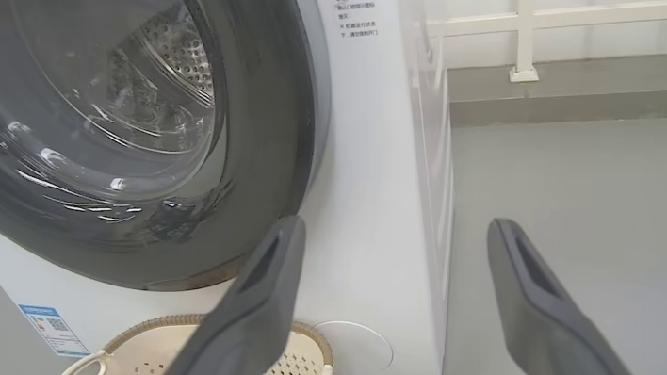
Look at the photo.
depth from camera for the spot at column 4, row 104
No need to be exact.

52 cm

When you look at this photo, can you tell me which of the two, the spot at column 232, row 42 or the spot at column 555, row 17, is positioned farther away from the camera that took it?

the spot at column 555, row 17

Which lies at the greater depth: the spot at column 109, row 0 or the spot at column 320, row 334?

the spot at column 320, row 334

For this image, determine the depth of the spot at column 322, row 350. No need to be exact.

51 cm

